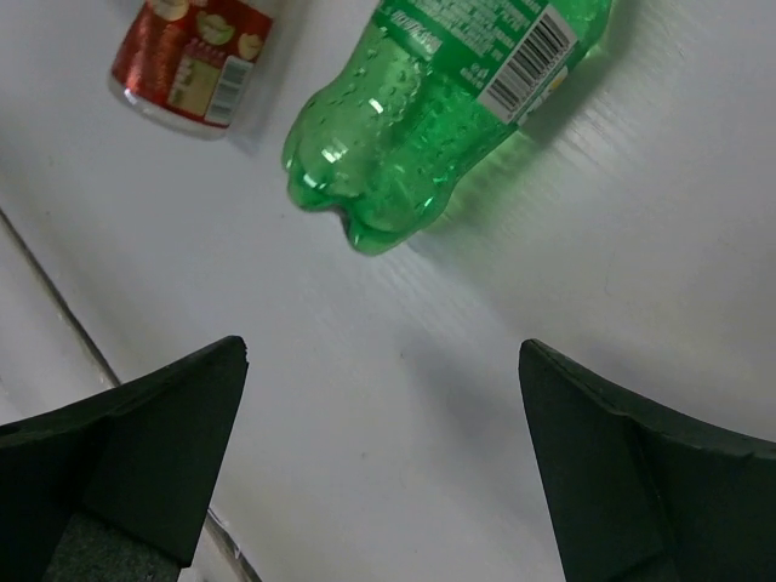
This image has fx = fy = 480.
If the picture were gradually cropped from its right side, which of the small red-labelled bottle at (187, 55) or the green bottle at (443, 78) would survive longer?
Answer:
the small red-labelled bottle
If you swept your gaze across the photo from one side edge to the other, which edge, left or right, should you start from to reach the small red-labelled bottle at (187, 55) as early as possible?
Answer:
left
